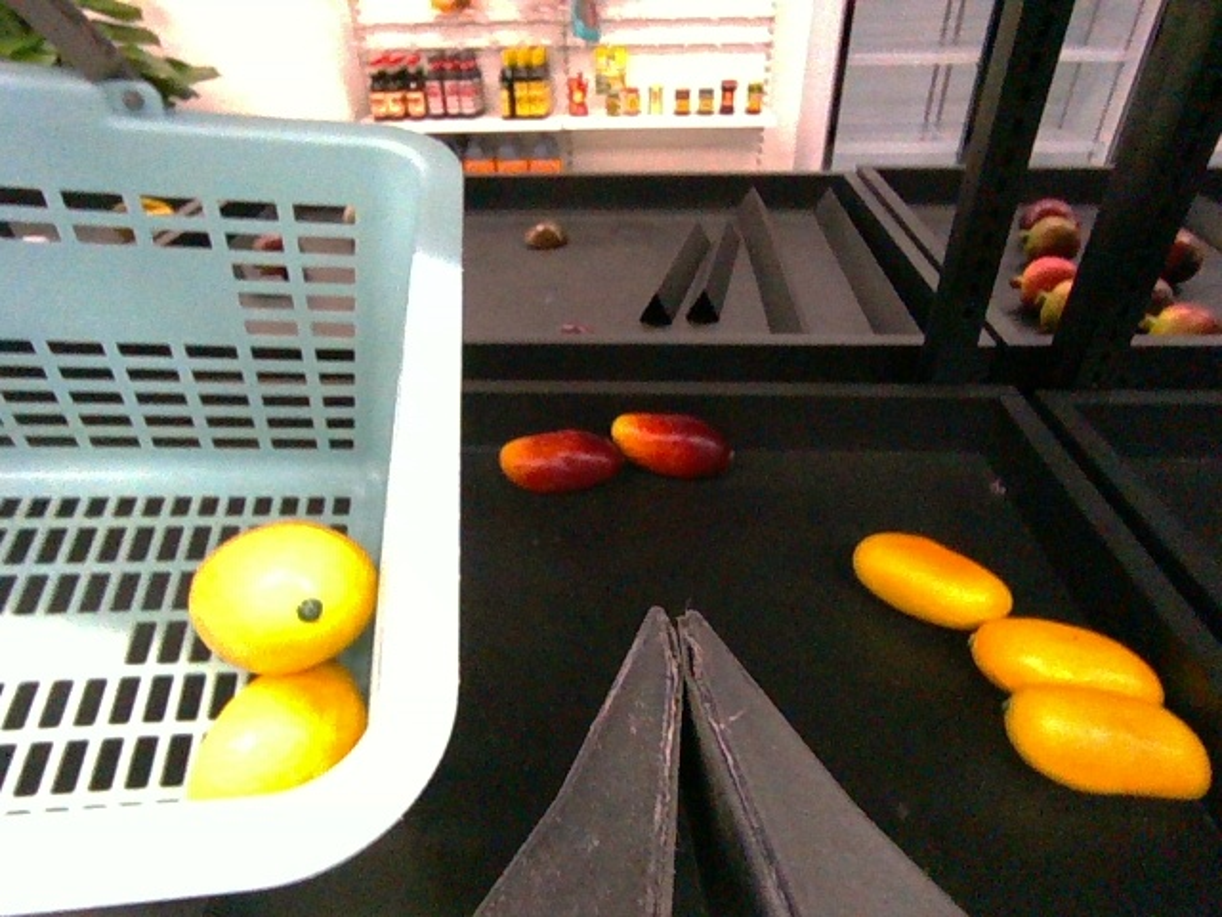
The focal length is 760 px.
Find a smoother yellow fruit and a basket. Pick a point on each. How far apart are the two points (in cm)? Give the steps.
Smoother yellow fruit: pixel (927, 581), depth ≈ 59.7 cm
Basket: pixel (205, 386), depth ≈ 38.1 cm
Gap across the image ≈ 47.2 cm
Depth gap = 59.7 - 38.1 = 21.6 cm
Distance = √(gap across the image² + depth gap²) = √(47.2² + 21.6²) = 51.9 cm
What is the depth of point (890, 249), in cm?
113.6
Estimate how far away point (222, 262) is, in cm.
33.7
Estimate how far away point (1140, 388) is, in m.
0.857
